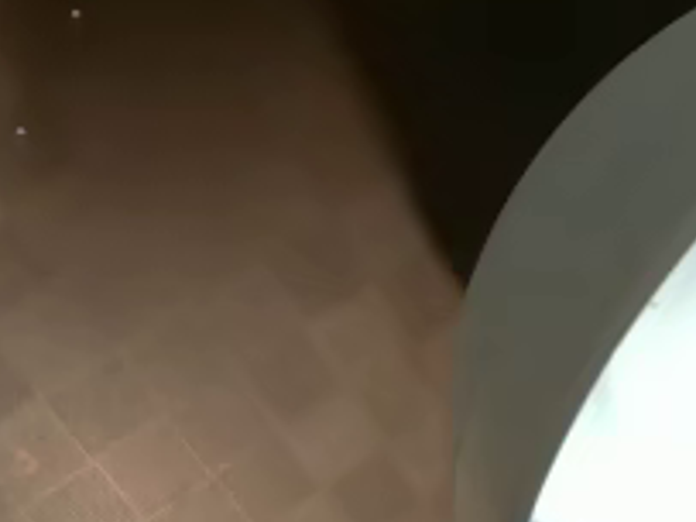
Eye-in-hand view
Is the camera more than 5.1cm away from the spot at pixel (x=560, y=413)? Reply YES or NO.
YES
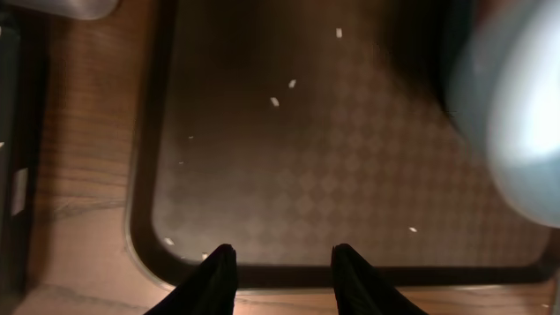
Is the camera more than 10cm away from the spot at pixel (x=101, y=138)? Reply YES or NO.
YES
